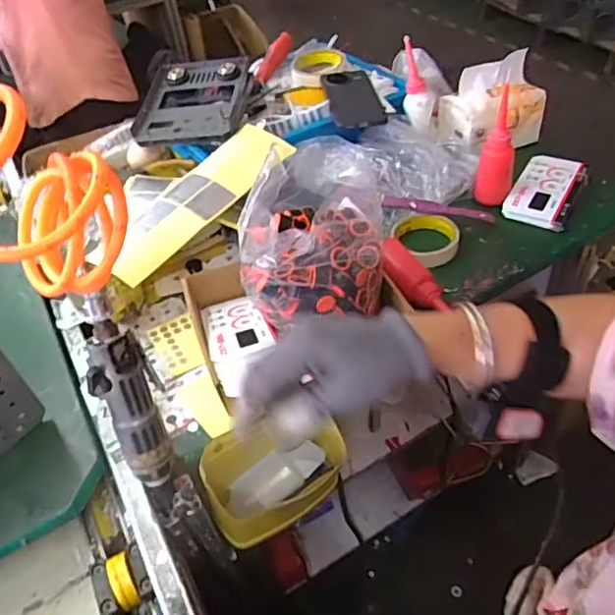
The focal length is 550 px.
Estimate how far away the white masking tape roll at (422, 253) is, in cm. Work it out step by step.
Opposite edges: (390, 236), (460, 236)
Real span ≈ 9.2 cm
Span in the image = 460 - 390 = 70 px
Depth = focal length × real span / span in the image = 550 × 9.2 / 70 = 72.3 cm
